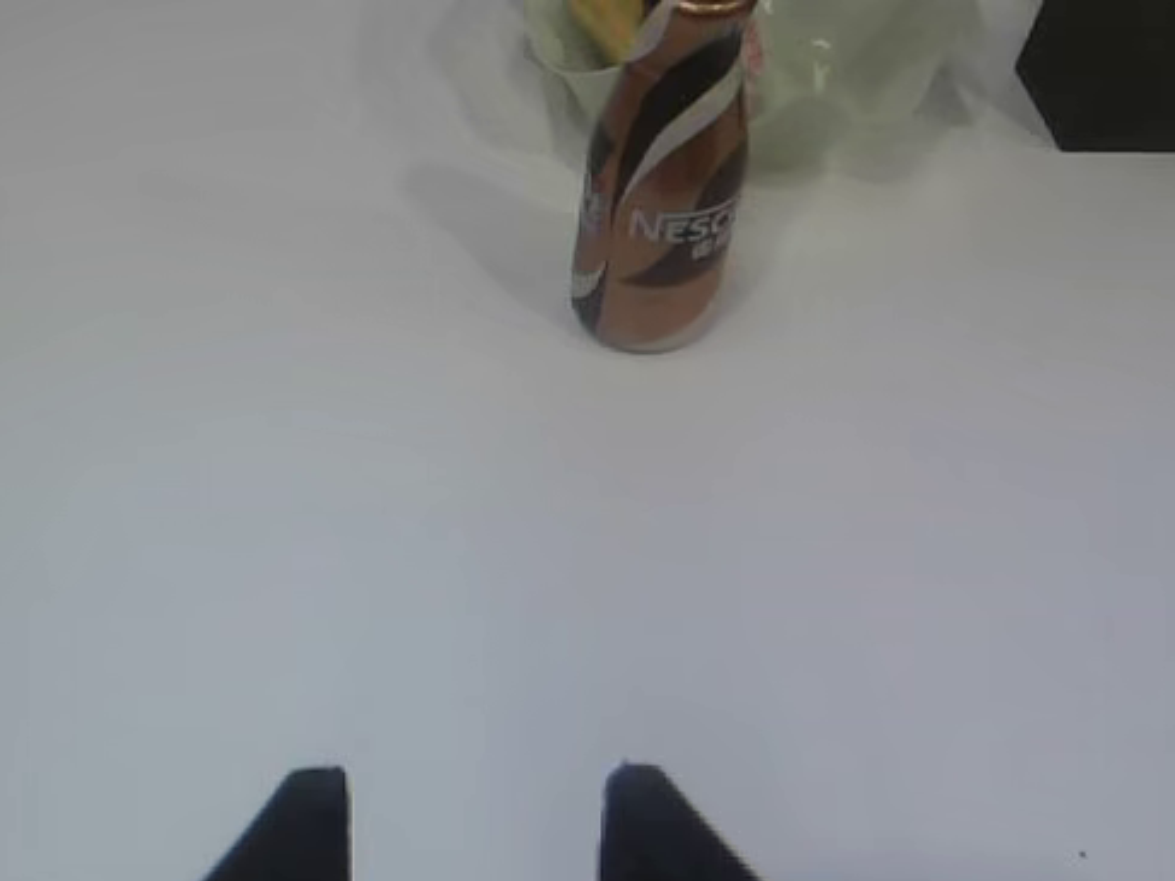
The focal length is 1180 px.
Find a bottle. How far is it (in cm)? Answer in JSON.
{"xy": [669, 146], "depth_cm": 41.6}
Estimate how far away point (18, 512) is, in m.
0.427
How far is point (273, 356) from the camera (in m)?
0.480
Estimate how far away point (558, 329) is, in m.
0.495
